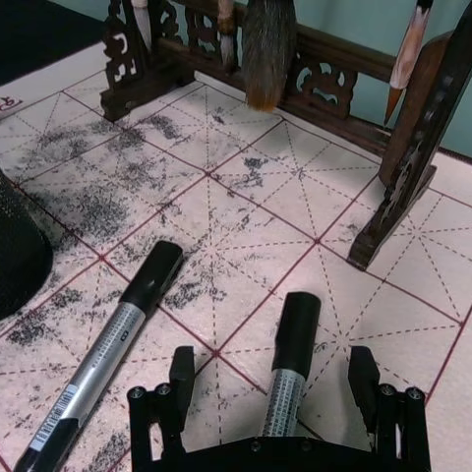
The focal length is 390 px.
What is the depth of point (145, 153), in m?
0.314
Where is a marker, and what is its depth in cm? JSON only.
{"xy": [45, 454], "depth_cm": 16.4}
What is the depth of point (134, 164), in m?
0.305
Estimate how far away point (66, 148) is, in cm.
31.6
